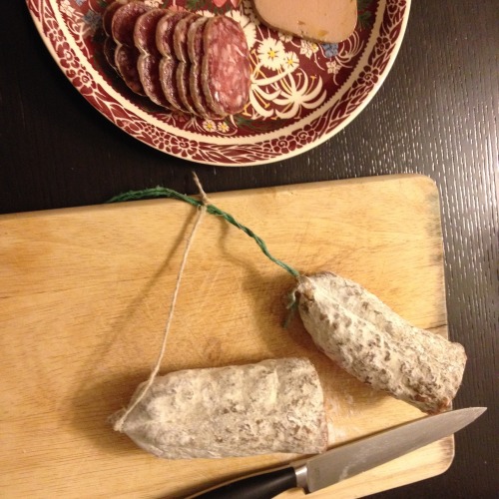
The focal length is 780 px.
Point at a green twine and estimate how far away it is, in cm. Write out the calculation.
Pixel: (210, 211)
Edges: (118, 195), (297, 272)
Size in the image = sqrt((297 - 118)**2 + (272 - 195)**2) = 195 px
Actual size ~ 11.9 cm
Depth = focal length * actual size / size in the image = 780 * 11.9 / 195 = 47.6 cm
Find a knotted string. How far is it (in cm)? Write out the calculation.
Pixel: (170, 315)
Edges: (122, 429), (206, 196)
Size in the image = sqrt((206 - 122)**2 + (429 - 196)**2) = 248 px
Actual size ~ 14.0 cm
Depth = focal length * actual size / size in the image = 780 * 14.0 / 248 = 44.0 cm
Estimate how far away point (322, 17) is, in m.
0.49
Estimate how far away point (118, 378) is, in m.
0.47
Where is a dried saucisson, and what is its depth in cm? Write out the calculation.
Pixel: (380, 342)
Edges: (296, 288), (454, 394)
Size in the image = sqrt((454 - 296)**2 + (394 - 288)**2) = 190 px
Actual size ~ 11.5 cm
Depth = focal length * actual size / size in the image = 780 * 11.5 / 190 = 47.2 cm
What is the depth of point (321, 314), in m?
0.47
